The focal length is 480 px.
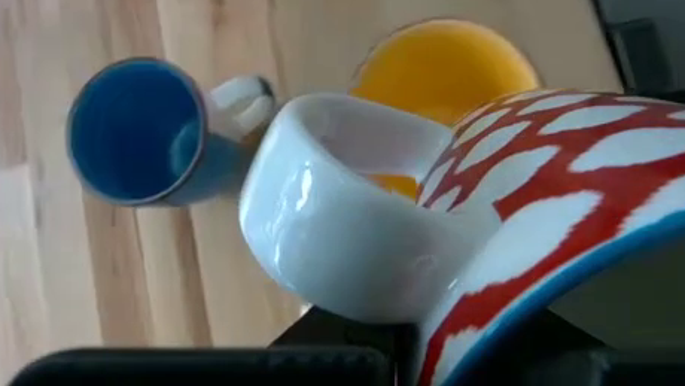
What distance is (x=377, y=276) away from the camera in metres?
0.07

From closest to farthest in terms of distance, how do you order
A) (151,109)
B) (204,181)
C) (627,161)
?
(627,161), (204,181), (151,109)

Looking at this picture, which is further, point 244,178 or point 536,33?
point 244,178

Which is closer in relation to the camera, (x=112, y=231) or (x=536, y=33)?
(x=536, y=33)

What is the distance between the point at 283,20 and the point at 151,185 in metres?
0.16

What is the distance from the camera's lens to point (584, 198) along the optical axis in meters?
0.06

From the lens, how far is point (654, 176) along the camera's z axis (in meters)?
0.06

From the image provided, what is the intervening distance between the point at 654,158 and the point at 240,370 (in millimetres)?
59

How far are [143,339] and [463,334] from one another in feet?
1.22

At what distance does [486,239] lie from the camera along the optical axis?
0.239 feet

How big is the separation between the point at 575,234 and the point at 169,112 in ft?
1.08

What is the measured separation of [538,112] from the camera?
103mm

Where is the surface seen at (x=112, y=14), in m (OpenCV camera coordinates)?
(-0.194, -0.151, 0.410)

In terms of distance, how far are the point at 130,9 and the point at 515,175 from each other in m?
0.41

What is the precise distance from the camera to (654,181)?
58mm

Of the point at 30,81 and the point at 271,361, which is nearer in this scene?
the point at 271,361

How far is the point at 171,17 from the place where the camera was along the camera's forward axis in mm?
400

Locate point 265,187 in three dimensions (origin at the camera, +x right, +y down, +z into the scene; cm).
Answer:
(-1.2, -0.1, 8.0)

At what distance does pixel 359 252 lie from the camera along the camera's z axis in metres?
0.07

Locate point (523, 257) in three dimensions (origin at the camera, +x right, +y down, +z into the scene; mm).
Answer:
(24, 8, 62)

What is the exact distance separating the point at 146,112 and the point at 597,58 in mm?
298

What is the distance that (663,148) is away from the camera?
64 mm

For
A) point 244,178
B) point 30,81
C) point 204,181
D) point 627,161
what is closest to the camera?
point 627,161
